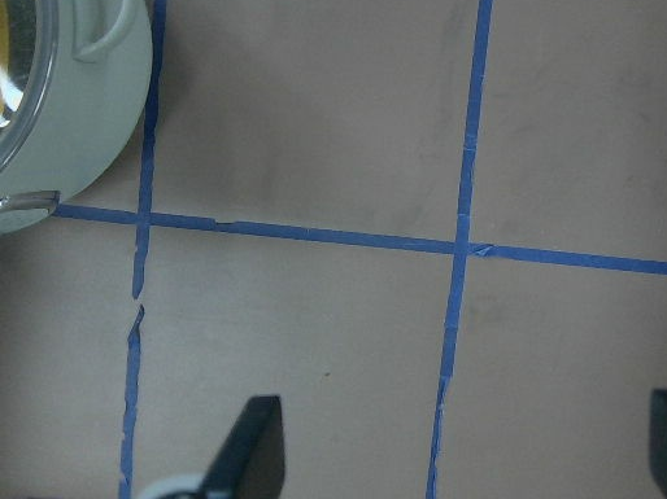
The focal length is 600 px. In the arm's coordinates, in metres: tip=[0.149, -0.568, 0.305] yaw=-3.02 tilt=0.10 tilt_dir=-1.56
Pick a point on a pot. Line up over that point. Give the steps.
Pot: pixel (75, 48)
Going straight down, the gripper lands at: (433, 261)
Gap right in the picture: about -0.197 m
Gap up in the picture: about 0.139 m
Picture right, in the arm's axes = (cos(yaw), sin(yaw)) = (cos(-3.02), sin(-3.02)) = (-0.993, -0.121)
Picture up, in the arm's axes = (-sin(yaw), cos(yaw)) = (0.121, -0.993)
Move = gap right * picture right + gap up * picture up = -0.197 * (-0.993, -0.121) + 0.139 * (0.121, -0.993) = (0.212, -0.114) m
Target = tip + move = (0.149, -0.568) + (0.212, -0.114) = (0.361, -0.682) m
Length of the move = sqrt(0.212^2 + (-0.114)^2) = 0.241 m
Already lined up (within 0.02 m)? 0.241 >= 0.02, so no
